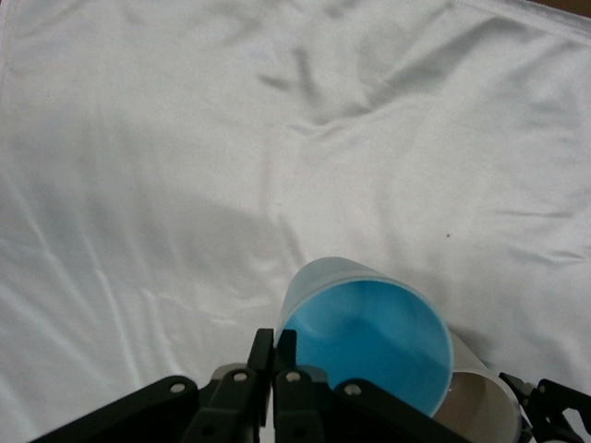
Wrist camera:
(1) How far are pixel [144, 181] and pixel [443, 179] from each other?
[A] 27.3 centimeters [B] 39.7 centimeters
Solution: [A]
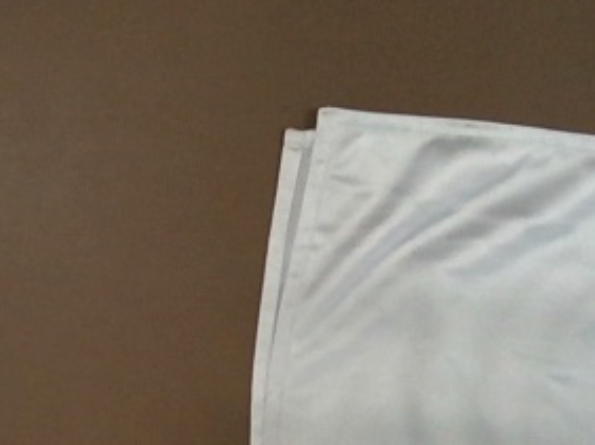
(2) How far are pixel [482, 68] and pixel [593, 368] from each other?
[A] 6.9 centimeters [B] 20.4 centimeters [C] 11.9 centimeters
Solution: [B]
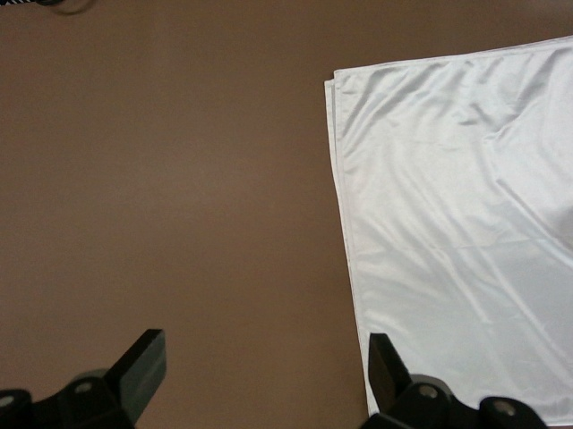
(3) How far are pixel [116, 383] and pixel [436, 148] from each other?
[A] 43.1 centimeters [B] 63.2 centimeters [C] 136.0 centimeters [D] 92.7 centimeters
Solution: [B]
